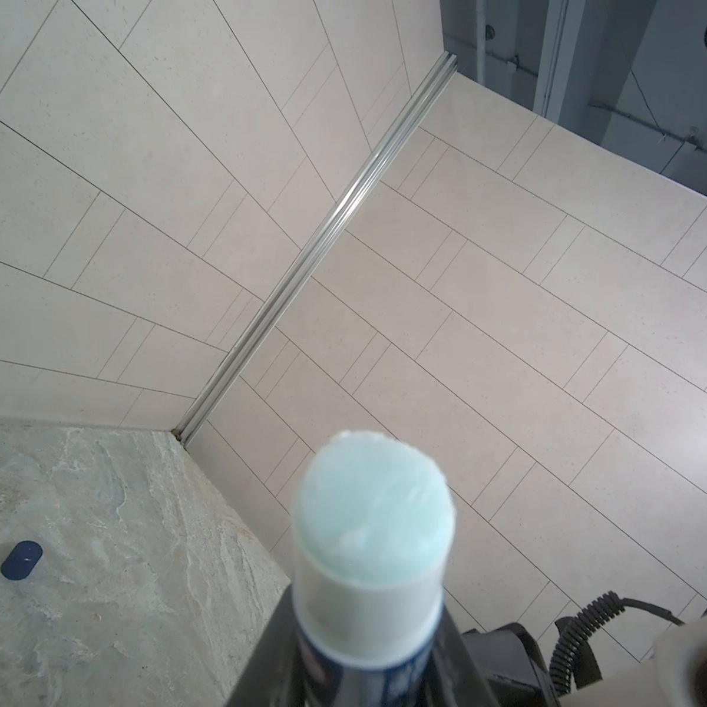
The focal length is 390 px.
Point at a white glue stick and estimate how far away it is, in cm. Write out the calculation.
Location: (375, 511)
Edges: (294, 569), (443, 569)
Size in the image = 443 - 294 = 149 px
Real size ~ 2.1 cm
Distance from the camera = focal length * real size / size in the image = 390 * 2.1 / 149 = 5.5 cm
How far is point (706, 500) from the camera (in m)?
0.604
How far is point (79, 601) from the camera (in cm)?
41.9
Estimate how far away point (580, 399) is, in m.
0.679
